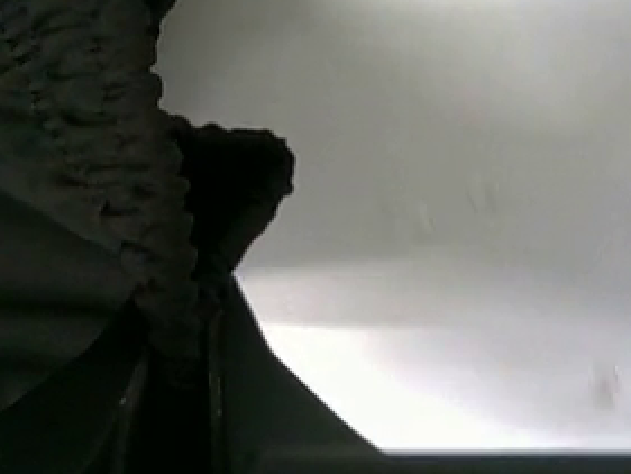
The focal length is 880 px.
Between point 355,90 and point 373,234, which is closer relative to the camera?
point 355,90

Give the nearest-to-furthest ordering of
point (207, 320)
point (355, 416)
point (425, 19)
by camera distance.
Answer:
point (207, 320)
point (425, 19)
point (355, 416)

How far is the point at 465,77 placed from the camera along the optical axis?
0.156m

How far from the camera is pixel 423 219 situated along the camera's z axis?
180 millimetres

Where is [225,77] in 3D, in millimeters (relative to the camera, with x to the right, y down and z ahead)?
(-18, -32, 172)

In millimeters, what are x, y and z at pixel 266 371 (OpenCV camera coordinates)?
(-6, 15, 100)

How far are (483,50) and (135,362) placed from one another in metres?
0.084

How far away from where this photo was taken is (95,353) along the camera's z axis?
0.104 metres

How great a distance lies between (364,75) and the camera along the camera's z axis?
0.162m

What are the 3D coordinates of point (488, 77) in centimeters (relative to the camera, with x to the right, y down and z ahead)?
(3.0, -2.8, 15.5)

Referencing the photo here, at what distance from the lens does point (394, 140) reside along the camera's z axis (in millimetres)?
169

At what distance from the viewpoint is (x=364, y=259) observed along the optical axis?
193mm

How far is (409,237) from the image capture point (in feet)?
0.605

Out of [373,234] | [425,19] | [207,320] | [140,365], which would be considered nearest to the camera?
[140,365]

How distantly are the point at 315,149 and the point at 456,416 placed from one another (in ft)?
0.264

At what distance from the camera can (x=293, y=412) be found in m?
0.088

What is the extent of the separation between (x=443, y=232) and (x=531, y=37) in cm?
4.7

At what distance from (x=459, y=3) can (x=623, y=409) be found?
0.329 feet

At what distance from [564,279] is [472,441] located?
61mm

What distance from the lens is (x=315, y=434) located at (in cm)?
8.3

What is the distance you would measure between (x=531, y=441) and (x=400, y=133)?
8.9cm

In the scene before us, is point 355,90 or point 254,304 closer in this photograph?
point 355,90

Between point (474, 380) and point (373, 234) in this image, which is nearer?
point (373, 234)
